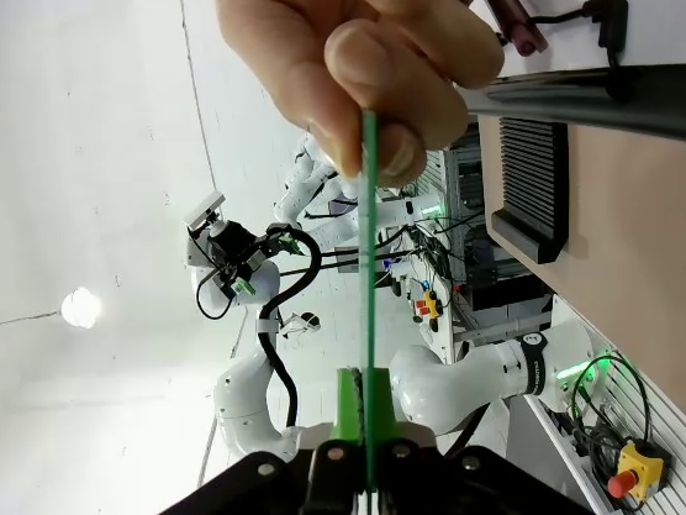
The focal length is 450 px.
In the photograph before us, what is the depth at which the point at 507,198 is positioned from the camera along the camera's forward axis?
0.715m

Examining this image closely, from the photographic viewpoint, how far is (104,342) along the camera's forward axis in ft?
16.598

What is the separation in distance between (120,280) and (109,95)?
223.4 cm

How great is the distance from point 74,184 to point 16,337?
2100mm

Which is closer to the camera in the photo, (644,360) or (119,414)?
(644,360)

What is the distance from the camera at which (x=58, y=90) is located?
4.157 m

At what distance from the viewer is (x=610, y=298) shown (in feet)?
1.572

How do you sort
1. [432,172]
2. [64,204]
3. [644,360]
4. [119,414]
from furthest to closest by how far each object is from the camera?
[64,204] → [119,414] → [432,172] → [644,360]

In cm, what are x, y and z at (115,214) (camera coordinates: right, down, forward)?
(-268.5, -52.2, 476.5)

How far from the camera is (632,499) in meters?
0.620

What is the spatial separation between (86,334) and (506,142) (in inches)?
239.30

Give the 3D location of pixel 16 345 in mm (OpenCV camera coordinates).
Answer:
(-4117, 1067, 4454)

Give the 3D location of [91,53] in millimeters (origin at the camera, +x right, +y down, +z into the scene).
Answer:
(-2831, -2310, 4089)

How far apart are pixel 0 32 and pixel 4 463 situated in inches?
193.08

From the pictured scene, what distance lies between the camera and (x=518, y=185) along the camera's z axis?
2.160ft

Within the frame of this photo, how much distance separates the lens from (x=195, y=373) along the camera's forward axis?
14.246ft

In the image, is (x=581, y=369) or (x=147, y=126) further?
(x=147, y=126)

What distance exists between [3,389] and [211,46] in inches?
182.84

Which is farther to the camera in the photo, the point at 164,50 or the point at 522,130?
the point at 164,50

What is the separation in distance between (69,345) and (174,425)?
2.619m

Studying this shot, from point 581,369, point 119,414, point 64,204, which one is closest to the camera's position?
point 581,369

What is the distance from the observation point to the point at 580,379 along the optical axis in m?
0.735

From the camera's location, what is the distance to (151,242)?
4946 millimetres
